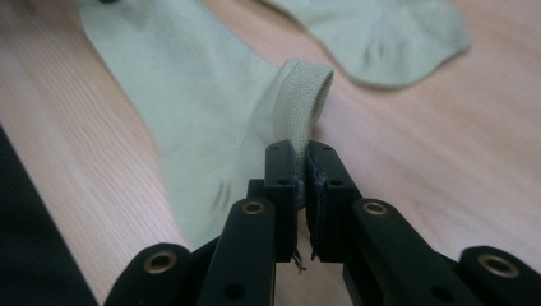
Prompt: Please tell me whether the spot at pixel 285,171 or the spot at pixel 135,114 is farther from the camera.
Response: the spot at pixel 135,114

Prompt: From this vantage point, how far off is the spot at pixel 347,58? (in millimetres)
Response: 158 millimetres

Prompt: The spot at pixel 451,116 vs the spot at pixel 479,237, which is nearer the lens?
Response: the spot at pixel 479,237

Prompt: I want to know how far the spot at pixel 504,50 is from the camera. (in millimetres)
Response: 153 millimetres

